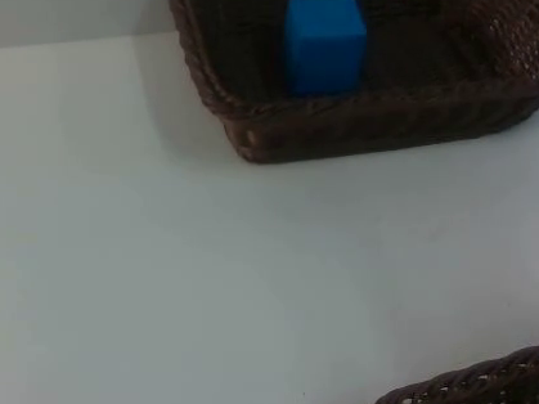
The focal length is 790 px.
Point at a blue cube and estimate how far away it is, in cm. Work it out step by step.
Location: (324, 31)
Opposite edges: (284, 44), (364, 44)
Span in the image = 364 - 284 = 80 px
True span ~ 5.7 cm
Distance from the camera = focal length * true span / span in the image = 790 * 5.7 / 80 = 56.3 cm
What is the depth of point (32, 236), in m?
0.547
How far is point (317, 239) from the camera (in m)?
0.550
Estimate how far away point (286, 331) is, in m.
0.504
